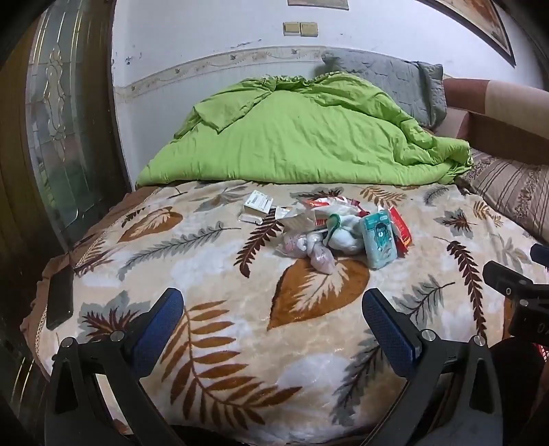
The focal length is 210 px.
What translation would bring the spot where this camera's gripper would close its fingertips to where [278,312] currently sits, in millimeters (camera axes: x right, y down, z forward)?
(6, 60, 95)

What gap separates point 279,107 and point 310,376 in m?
0.766

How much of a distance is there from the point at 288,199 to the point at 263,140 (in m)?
0.245

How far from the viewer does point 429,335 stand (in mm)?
60

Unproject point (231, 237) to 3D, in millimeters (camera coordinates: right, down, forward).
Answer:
(-73, 16, 365)

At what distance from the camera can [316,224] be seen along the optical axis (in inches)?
11.46

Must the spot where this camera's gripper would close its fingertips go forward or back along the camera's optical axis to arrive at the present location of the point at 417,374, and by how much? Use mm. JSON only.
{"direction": "back", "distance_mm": 86}

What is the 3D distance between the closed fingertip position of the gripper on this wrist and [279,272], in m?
0.159

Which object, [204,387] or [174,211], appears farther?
[174,211]

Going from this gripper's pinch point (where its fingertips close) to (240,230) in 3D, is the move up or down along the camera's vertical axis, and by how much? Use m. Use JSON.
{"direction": "up", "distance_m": 0.032}

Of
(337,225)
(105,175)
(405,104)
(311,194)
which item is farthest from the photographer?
(105,175)

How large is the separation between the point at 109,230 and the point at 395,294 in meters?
0.616

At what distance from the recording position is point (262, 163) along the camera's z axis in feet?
2.013

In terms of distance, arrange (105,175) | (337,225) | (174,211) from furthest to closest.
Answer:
(105,175)
(174,211)
(337,225)

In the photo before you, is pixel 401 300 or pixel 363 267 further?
pixel 363 267

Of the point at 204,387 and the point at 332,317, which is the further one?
the point at 332,317

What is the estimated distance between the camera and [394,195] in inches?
19.30

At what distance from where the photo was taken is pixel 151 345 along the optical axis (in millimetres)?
69

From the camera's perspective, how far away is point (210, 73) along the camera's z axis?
2.609 feet

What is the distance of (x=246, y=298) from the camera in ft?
0.803

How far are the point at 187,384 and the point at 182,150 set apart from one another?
2.242 ft

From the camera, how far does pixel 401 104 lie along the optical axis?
2.377ft

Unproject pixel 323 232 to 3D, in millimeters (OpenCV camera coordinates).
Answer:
(70, 5, 292)

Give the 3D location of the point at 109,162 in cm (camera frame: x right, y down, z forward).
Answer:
(-85.0, -34.2, 81.5)

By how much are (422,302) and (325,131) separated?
620 millimetres

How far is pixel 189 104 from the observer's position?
870 mm

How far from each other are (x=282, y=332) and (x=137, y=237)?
1.196ft
